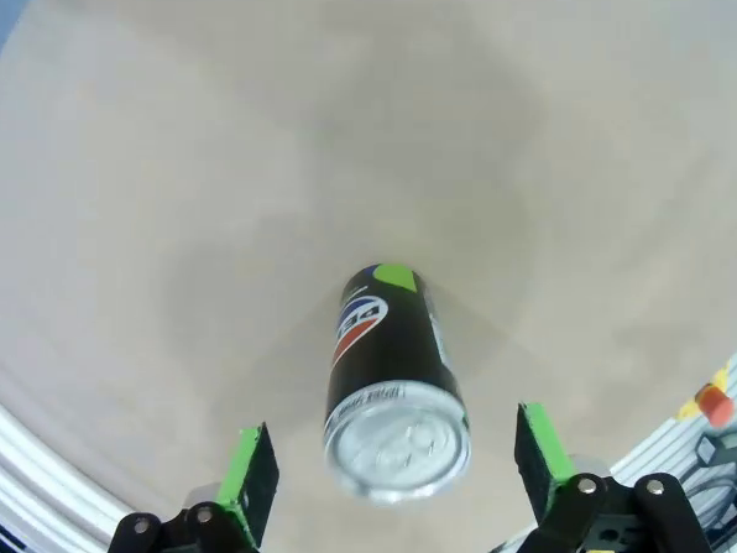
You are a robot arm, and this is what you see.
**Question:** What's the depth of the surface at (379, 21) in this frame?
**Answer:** Roughly 21.8cm

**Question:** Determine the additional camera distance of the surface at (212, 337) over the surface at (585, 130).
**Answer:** Roughly 5.2cm

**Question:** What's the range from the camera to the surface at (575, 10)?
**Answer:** Roughly 21.0cm

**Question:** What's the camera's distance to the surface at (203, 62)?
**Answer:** Roughly 22.6cm

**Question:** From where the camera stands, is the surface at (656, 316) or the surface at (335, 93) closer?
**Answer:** The surface at (335, 93)

